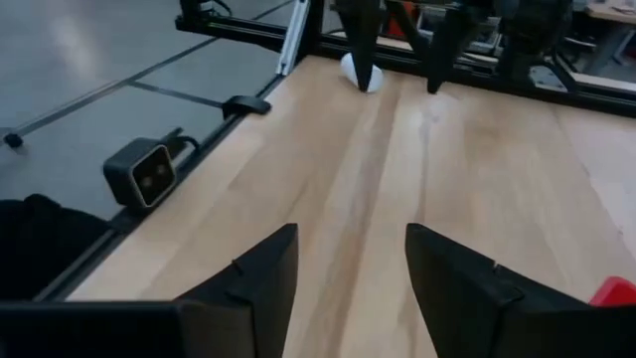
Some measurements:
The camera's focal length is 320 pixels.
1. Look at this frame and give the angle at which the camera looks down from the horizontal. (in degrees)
40
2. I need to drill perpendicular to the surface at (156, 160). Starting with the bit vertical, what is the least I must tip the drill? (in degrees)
84
